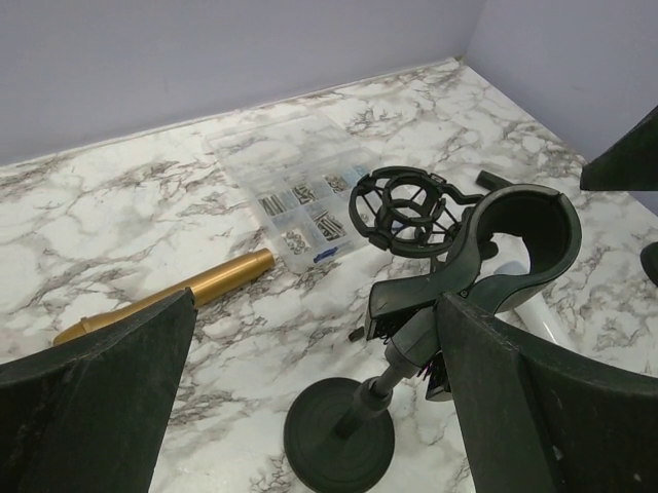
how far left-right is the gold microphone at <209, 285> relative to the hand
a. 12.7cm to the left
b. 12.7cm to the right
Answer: a
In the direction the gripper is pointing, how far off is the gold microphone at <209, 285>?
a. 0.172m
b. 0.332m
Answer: a
